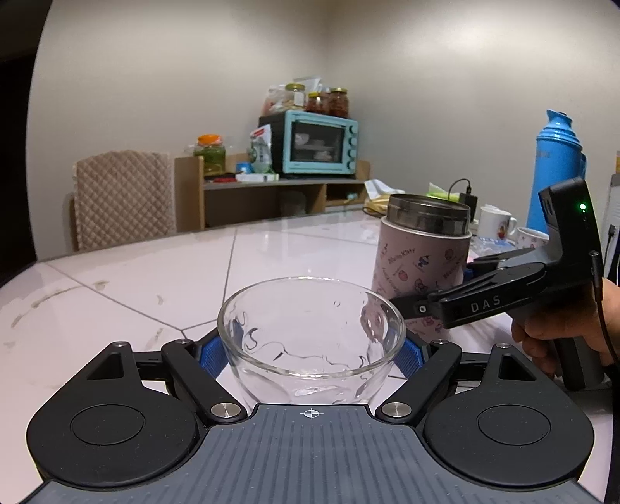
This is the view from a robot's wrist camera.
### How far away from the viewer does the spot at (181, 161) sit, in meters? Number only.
1.104

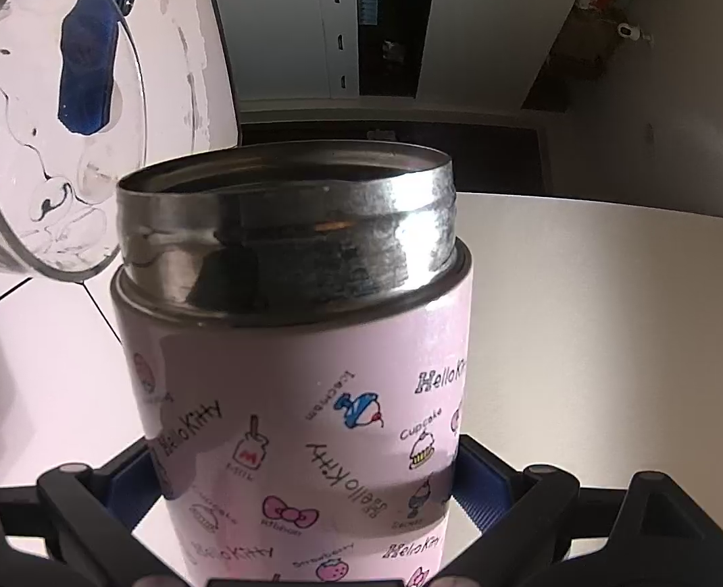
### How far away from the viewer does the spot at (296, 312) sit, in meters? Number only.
0.074

